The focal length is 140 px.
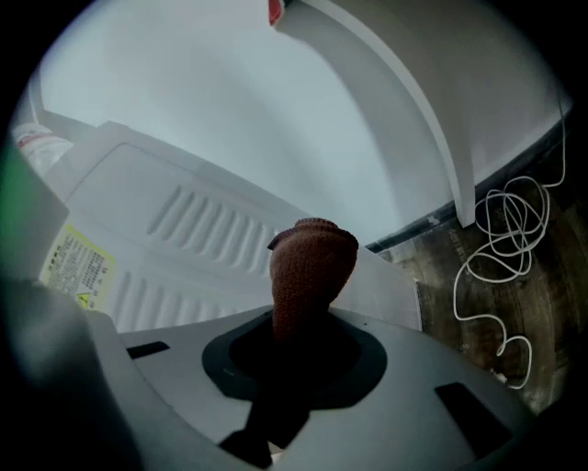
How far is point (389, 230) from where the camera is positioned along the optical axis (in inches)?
18.20

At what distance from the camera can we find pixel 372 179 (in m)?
0.31

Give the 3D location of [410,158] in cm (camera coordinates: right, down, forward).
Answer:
(25.6, -18.2, 24.1)

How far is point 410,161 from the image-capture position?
247 millimetres

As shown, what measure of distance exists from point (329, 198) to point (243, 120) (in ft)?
0.94

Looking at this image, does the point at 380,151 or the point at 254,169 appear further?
the point at 254,169

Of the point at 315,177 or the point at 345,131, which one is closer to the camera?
the point at 345,131

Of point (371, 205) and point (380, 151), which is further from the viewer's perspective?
point (371, 205)

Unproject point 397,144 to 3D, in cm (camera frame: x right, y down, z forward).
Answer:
(21.0, -19.8, 22.5)

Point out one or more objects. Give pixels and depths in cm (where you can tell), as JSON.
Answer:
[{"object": "reddish-brown knitted cloth", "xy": [310, 262], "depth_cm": 7.8}, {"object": "yellow label", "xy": [78, 266]}, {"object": "tangled white cable", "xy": [505, 258]}, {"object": "wood-patterned floor", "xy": [459, 303]}]

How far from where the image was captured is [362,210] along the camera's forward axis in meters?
0.40

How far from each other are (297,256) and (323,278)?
0.065 ft

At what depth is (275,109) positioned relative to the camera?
0.21 m

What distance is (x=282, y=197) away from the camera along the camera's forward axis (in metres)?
0.39

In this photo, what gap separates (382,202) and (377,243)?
0.23 meters

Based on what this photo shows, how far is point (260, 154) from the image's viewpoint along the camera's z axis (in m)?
0.29

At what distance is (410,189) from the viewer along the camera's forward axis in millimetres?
306

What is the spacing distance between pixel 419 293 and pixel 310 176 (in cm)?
54.0
